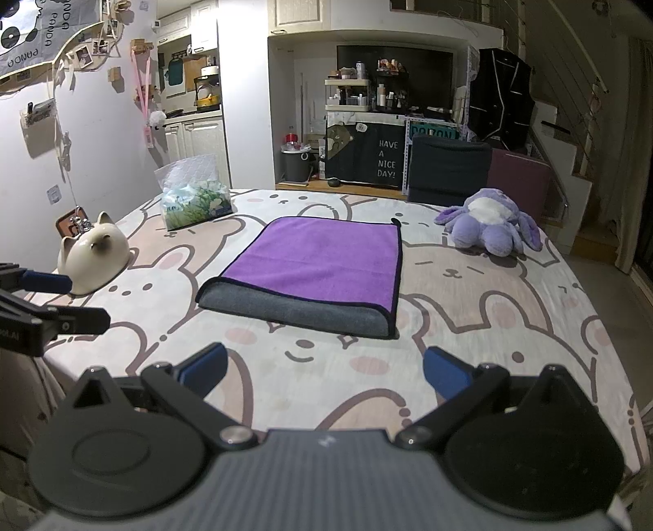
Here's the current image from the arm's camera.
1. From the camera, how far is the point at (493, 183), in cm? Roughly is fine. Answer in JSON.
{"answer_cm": 168}
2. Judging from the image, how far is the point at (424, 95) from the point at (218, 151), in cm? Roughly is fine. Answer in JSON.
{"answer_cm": 182}
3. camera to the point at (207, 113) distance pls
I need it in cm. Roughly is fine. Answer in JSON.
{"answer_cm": 219}
